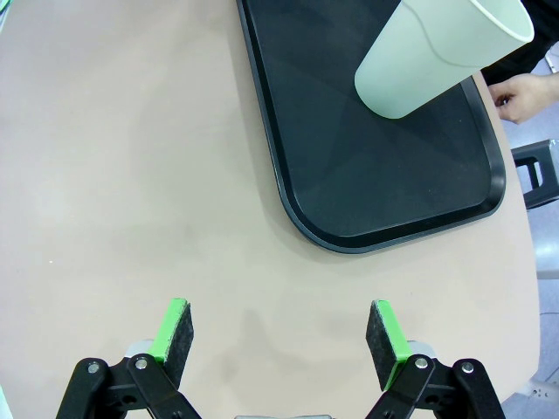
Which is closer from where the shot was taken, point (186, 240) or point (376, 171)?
point (186, 240)

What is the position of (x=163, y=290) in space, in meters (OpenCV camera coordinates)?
(-0.089, 0.056, 0.227)

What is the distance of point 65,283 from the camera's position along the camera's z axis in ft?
0.688

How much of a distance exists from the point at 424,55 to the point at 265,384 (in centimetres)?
27.4

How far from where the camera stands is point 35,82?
224 mm

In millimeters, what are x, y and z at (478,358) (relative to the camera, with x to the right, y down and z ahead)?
(214, 154, 270)

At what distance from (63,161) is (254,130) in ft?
0.558

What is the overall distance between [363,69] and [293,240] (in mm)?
165

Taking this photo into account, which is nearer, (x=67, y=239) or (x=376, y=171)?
(x=67, y=239)

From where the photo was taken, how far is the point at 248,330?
0.235 meters

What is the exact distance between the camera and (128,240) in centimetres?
22.6

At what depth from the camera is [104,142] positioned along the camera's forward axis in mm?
232

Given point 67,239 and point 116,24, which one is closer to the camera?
point 67,239

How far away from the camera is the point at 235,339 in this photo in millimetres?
232

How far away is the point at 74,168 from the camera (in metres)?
0.224

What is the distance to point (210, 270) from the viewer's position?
236 mm

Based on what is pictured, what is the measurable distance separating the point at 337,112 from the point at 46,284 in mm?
295
